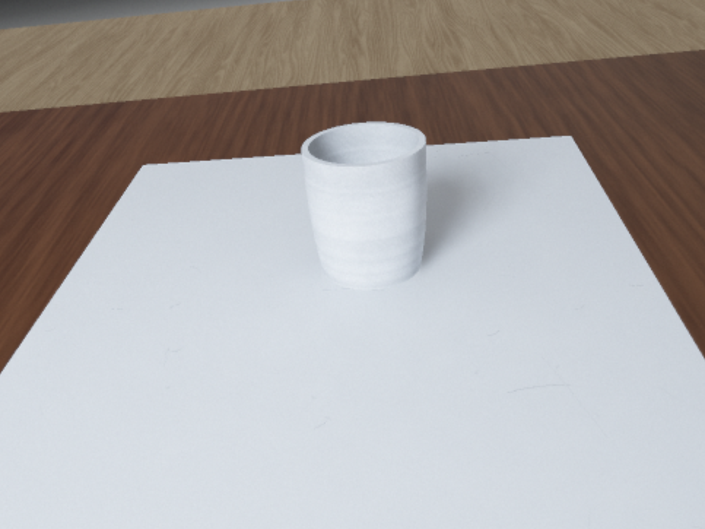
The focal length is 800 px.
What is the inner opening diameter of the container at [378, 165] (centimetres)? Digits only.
4

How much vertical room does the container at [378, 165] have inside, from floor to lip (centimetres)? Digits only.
4

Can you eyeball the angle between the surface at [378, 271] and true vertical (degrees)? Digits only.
8

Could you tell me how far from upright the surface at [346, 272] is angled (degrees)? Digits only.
8

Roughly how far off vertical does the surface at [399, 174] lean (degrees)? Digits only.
0

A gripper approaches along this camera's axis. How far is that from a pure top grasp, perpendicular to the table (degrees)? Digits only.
61

